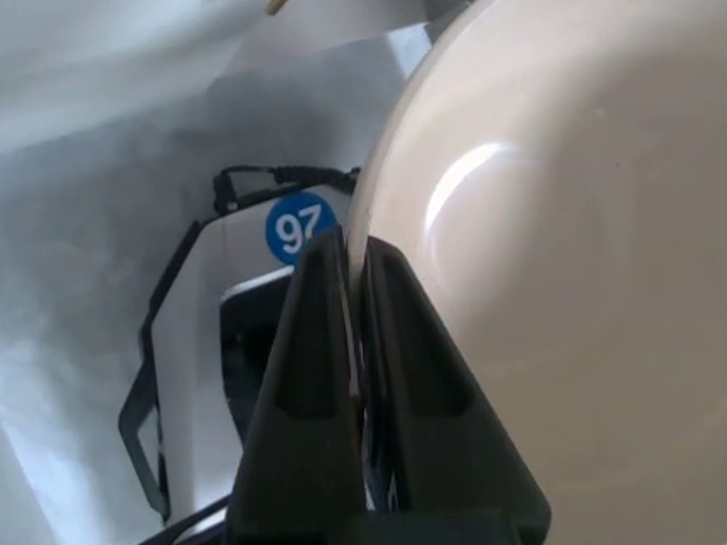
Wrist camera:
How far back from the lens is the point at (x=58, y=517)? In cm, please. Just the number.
80.6

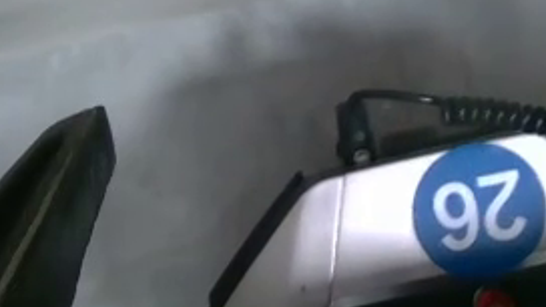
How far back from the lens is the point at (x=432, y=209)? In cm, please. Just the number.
45.2

